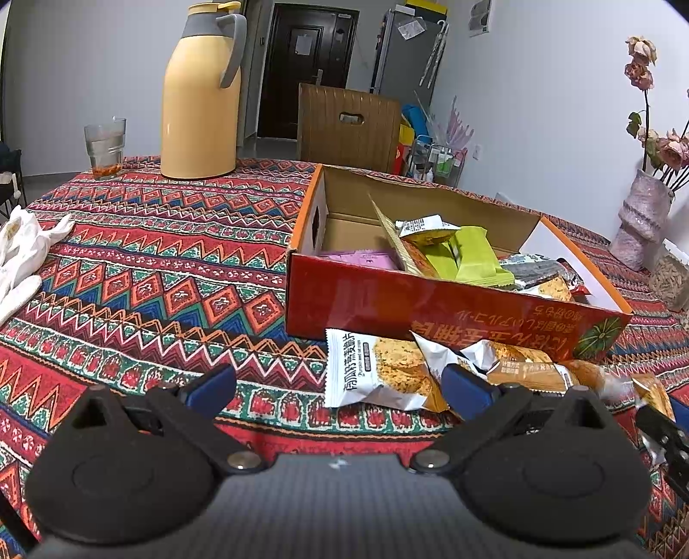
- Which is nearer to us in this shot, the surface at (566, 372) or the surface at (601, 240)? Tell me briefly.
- Should be the surface at (566, 372).
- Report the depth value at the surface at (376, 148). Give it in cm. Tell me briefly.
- 111.2 centimetres from the camera.
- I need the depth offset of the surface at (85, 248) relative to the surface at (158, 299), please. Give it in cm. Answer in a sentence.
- The surface at (85, 248) sits 3.8 centimetres further back.
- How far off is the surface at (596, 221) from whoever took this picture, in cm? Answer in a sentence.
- It's 82.0 centimetres away.
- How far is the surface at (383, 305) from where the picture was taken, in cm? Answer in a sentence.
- It's about 20.9 centimetres away.
